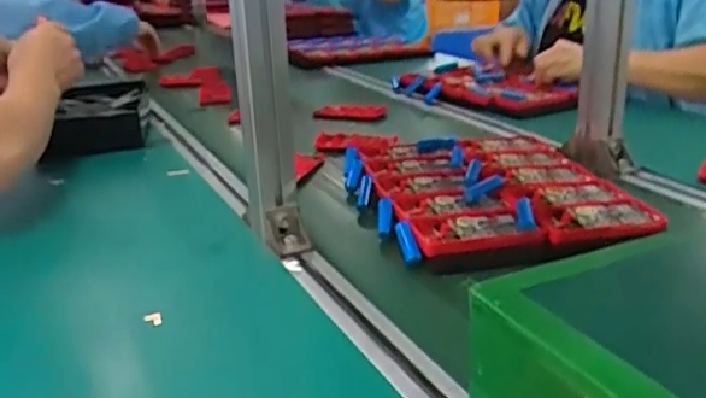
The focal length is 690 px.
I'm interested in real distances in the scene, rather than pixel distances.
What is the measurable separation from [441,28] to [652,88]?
144.0 centimetres

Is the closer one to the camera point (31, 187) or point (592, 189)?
point (592, 189)

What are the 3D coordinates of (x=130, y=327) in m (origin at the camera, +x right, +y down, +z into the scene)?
(-0.258, 0.149, 0.808)

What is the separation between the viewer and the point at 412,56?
1675 millimetres

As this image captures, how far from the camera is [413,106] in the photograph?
1.148 meters

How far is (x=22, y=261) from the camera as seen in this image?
32.63 inches

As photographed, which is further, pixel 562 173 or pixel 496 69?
pixel 496 69

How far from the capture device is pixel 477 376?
0.390 m

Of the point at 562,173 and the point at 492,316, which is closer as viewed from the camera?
the point at 492,316

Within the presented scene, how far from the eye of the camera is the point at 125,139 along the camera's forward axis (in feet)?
3.543

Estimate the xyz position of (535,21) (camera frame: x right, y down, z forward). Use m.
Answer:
(0.343, -0.334, 1.304)

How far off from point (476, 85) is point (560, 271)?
2.783 feet

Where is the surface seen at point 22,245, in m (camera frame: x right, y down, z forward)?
(-0.401, 0.056, 0.842)

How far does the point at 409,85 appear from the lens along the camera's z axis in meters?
1.204

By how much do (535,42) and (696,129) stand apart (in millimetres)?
337

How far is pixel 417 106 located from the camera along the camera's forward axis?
1148 mm

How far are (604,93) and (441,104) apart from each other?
0.377 meters

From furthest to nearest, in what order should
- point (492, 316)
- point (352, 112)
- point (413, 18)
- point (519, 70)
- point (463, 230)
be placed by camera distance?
point (413, 18) → point (519, 70) → point (352, 112) → point (463, 230) → point (492, 316)

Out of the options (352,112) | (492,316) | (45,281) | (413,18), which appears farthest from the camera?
(413,18)

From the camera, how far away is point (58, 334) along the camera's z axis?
818mm

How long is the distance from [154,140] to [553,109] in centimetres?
63.3

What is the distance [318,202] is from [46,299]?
1.129 feet

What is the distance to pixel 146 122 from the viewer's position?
1.144m
